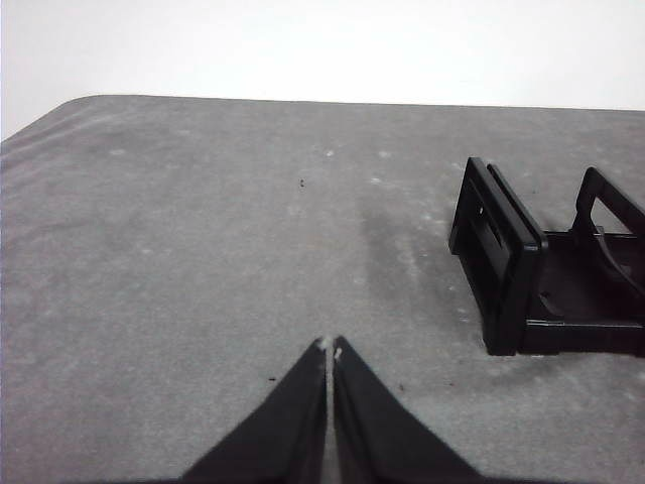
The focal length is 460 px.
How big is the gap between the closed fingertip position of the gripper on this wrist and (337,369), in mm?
21

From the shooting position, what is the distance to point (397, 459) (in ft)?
0.23

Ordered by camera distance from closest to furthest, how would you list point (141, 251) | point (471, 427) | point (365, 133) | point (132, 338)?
point (471, 427) < point (132, 338) < point (141, 251) < point (365, 133)

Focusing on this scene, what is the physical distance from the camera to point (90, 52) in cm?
66.2

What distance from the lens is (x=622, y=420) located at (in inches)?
9.53

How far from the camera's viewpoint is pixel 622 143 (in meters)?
0.59

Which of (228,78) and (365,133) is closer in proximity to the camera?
(365,133)

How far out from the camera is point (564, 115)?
0.68m

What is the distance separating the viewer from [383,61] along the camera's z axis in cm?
66.7

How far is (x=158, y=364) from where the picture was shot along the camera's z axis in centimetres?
26.5

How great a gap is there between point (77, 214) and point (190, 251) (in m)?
0.12

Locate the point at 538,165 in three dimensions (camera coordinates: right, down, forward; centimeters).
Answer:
(23.7, -8.7, 52.4)

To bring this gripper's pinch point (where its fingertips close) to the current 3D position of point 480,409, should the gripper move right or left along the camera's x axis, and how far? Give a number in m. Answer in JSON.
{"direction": "right", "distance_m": 0.079}

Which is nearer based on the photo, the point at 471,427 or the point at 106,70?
the point at 471,427

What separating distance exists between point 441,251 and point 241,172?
0.760 ft

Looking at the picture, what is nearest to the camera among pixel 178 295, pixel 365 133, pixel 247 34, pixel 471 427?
pixel 471 427

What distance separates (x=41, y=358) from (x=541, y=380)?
0.29m

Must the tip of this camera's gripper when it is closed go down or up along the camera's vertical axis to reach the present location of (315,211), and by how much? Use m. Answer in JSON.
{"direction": "up", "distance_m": 0.059}

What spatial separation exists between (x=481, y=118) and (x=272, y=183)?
13.94 inches

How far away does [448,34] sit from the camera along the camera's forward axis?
0.65 m

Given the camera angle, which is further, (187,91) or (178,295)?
(187,91)

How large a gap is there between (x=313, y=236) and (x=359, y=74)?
0.39 m

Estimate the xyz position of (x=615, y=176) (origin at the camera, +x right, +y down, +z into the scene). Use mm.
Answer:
(311, -72, 503)

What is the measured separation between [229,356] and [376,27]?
53.7 cm

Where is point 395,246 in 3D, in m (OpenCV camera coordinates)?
(0.054, 0.003, 0.375)

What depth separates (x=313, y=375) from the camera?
99 millimetres

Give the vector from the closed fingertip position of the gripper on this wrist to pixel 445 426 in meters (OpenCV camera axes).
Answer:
(0.059, 0.065, 0.113)
